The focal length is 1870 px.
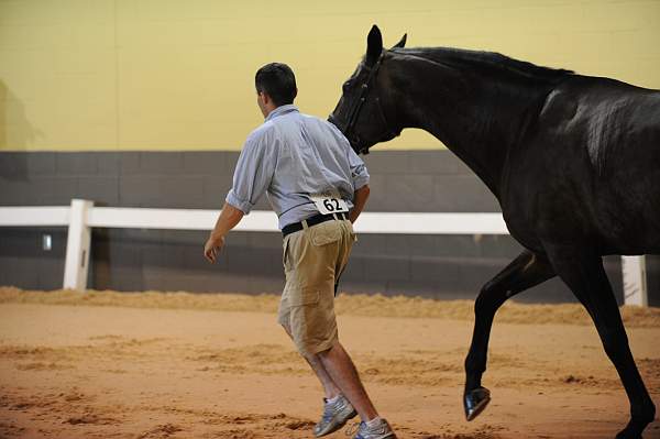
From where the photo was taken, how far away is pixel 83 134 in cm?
1966

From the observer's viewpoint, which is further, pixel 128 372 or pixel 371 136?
pixel 128 372

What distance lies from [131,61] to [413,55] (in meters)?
10.2

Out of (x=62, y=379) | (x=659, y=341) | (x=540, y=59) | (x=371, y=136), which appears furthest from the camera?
(x=540, y=59)

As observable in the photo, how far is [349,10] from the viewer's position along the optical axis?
18.0 m

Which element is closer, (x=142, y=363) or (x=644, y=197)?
(x=644, y=197)

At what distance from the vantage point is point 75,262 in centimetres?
1905

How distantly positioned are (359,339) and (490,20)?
4042mm

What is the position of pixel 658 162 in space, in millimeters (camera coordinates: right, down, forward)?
(1369, -238, 7809)

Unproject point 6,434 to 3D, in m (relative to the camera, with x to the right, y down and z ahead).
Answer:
(-1.50, 0.99, 8.67)

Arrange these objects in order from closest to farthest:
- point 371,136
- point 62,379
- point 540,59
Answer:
point 371,136, point 62,379, point 540,59

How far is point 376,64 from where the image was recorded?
949 cm

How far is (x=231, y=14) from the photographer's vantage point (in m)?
18.8

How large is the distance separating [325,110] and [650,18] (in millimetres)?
3365

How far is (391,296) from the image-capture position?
59.7 ft

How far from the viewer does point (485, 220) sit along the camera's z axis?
16.7m

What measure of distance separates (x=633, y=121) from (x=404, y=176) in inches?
395

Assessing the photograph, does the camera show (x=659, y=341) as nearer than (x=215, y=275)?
Yes

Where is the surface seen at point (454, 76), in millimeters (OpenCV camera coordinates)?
(614, -704, 9219)

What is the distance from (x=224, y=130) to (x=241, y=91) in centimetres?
44

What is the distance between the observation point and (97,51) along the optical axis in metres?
19.5

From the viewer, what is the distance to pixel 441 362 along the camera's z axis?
12.7 metres

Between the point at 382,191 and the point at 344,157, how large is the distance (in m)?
10.0
